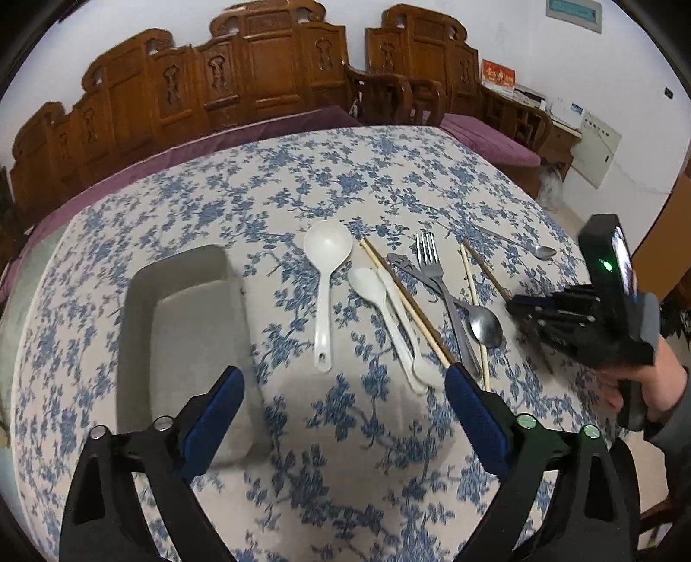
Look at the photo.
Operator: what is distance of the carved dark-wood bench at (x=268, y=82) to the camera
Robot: 86.4 centimeters
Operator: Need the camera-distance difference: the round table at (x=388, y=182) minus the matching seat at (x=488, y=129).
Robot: -56.9 centimeters
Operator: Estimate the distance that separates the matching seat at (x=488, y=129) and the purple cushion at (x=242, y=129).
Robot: 114.3 centimeters
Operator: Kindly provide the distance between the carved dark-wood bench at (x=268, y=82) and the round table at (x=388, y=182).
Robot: 96.8 centimeters
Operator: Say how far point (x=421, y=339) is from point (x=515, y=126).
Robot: 140.4 centimeters
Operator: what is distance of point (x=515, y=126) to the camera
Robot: 95.5 centimeters
